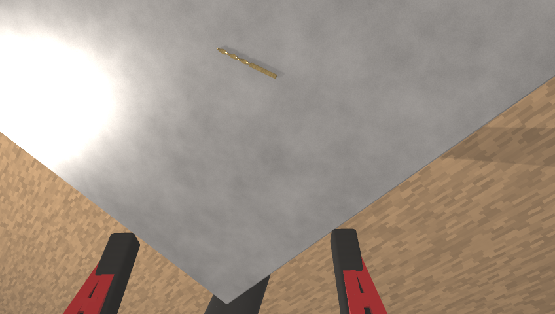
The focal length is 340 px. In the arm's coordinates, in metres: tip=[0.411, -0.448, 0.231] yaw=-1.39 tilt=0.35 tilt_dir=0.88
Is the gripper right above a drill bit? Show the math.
Drill bit: pixel (247, 63)
Going straight down, the gripper lands at: (316, 73)
Error right in the image: about -0.060 m
Error up in the image: about 0.008 m
Image right, in the arm's axes = (cos(yaw), sin(yaw)) = (cos(-1.39), sin(-1.39)) = (0.180, -0.984)
Image up, in the arm's axes = (-sin(yaw), cos(yaw)) = (0.984, 0.180)
Move = error right * image right + error up * image up = -0.060 * (0.180, -0.984) + 0.008 * (0.984, 0.180) = (-0.003, 0.060) m
Goal = tip + move = (0.411, -0.448) + (-0.003, 0.060) = (0.408, -0.388) m
Distance to move = sqrt((-0.003)^2 + 0.060^2) = 0.060 m
Lined up (within 0.02 m)? 0.060 >= 0.02, so no
